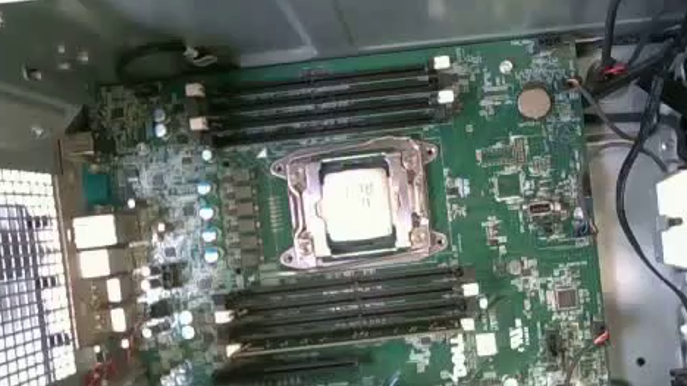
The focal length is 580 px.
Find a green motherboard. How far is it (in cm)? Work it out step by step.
Location: (191, 162)
Edges: (143, 295), (596, 247)
Size in the image = sqrt((596 - 143)^2 + (295 - 247)^2) = 456 px
True size: about 28.1 cm
Depth = focal length * true size / size in the image = 580 * 28.1 / 456 = 35.7 cm
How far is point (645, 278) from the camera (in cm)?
36.8
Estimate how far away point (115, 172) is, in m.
0.356
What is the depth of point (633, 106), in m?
0.362
